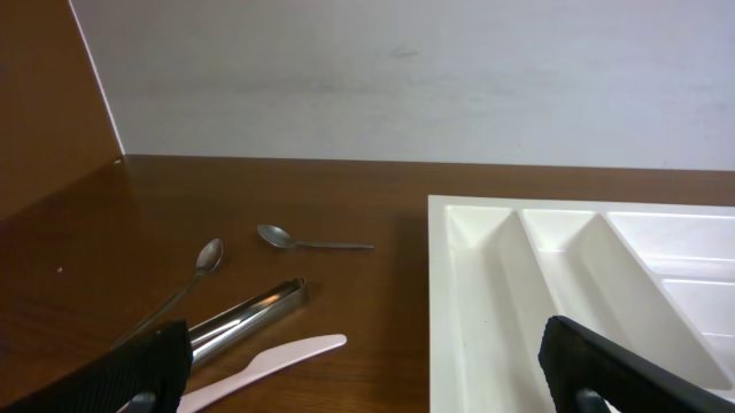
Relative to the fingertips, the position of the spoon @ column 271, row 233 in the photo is higher.
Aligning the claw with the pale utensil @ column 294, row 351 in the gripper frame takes 6 centimeters to the left and 16 centimeters down.
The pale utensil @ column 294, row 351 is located 22 centimeters from the end effector's fingertips.
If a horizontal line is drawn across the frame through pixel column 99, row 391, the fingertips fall above it.
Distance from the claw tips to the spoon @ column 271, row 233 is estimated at 34 centimeters.
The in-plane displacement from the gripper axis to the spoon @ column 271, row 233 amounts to 11 centimeters to the left and 14 centimeters down.
